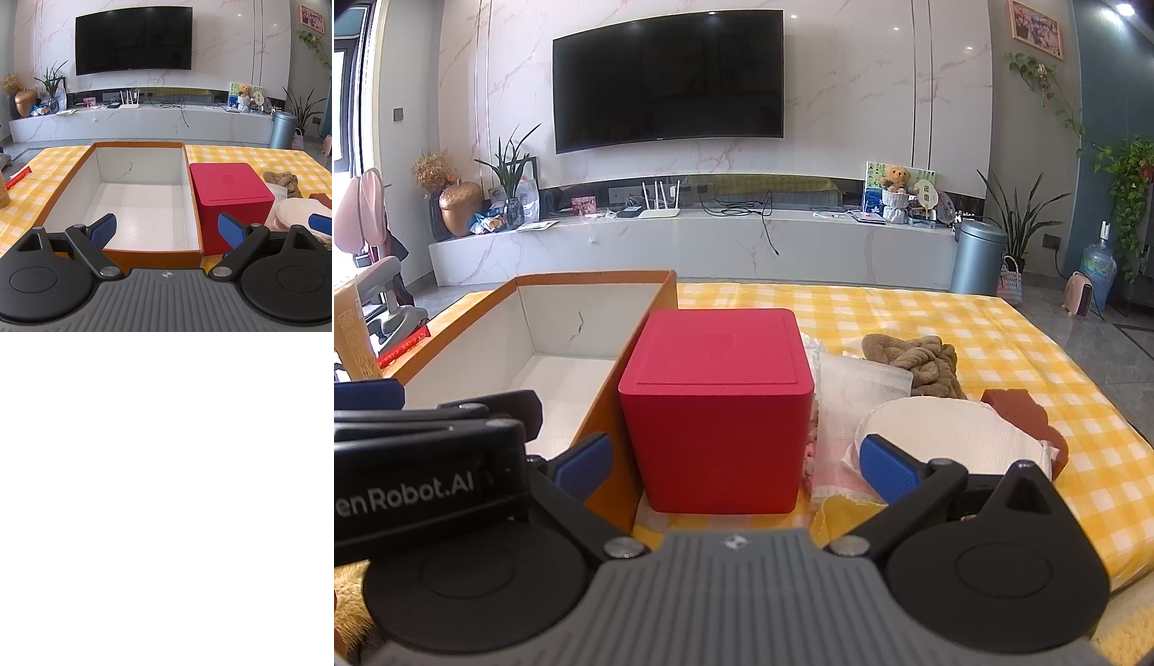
Looking through the camera, the closed red cube box near x=719, y=406 is about 21.3 centimetres away.
Of the grey bin near x=977, y=256 and the white gauze cloth near x=857, y=390, the one in front from the camera's view is the white gauze cloth.
Of pixel x=924, y=142 and pixel x=754, y=40, the one with the larger depth is pixel x=924, y=142.
The actual distance between the closed red cube box near x=719, y=406 and the grey bin near x=977, y=256 is close to 166.1 centimetres.
